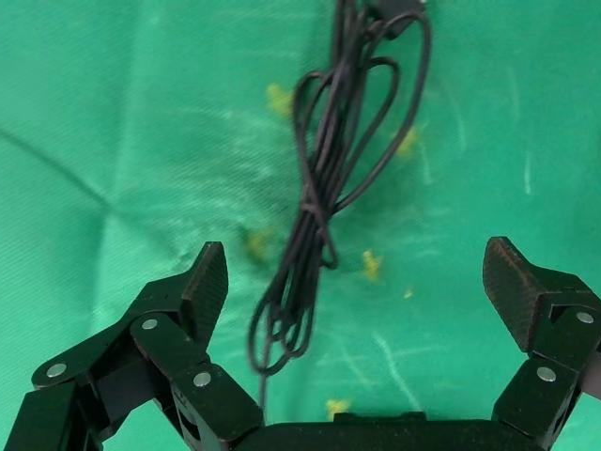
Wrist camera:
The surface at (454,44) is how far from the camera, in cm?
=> 17.1cm
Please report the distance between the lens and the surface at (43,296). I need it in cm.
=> 16.3cm
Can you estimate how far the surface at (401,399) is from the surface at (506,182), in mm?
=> 125mm
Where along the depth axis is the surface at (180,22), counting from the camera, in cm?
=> 14.9cm
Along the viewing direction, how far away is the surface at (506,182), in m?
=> 0.194m
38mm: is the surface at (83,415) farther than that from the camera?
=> yes
